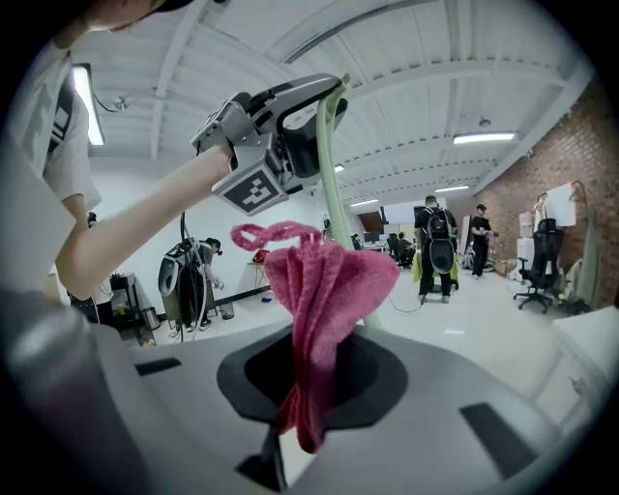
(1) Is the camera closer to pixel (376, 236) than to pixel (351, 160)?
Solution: No.
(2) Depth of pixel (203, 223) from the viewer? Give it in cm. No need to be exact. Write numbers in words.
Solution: Two hundred thirty-eight centimetres.
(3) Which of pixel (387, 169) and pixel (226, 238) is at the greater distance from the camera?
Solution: Pixel (387, 169).
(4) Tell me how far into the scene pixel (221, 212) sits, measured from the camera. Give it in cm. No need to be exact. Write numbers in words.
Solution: Two hundred sixty-five centimetres.
